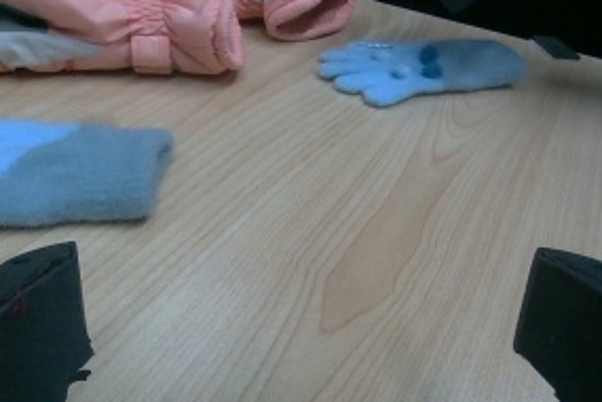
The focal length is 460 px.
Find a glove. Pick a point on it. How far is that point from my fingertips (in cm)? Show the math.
Where the fingertips would meet: pixel (296, 278), depth: about 11.4 cm
Glove: pixel (383, 70), depth: about 29.3 cm
Forward = object depth - fingertip depth = 29.3 - 11.4 = 17.9 cm
Right of the fingertips: about 7.1 cm
Down from the fingertips: about -12.1 cm
Distance = sqrt(forward^2 + right^2 + down^2) = sqrt(17.9^2 + 7.1^2 + (-12.1)^2) = 22.7 cm
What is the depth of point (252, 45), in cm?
32.7
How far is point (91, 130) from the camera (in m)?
0.207
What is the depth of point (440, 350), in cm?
15.0
